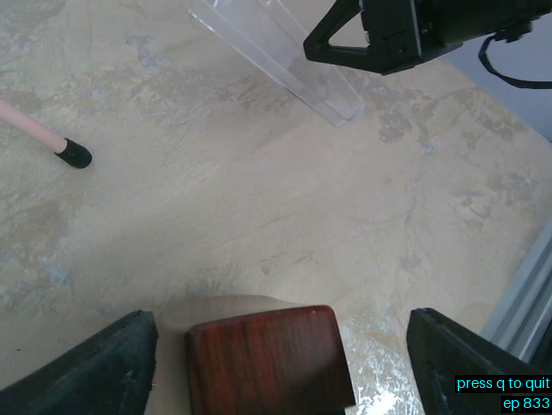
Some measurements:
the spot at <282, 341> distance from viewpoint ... 8.0 cm
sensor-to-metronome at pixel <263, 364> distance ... 7.7 cm
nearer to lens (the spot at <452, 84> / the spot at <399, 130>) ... The spot at <399, 130>
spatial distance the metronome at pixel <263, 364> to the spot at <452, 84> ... 53.1 cm
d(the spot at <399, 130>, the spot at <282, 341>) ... 38.9 cm
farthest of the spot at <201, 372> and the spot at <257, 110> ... The spot at <257, 110>
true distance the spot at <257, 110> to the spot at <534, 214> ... 35.3 cm
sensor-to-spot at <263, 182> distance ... 33.6 cm
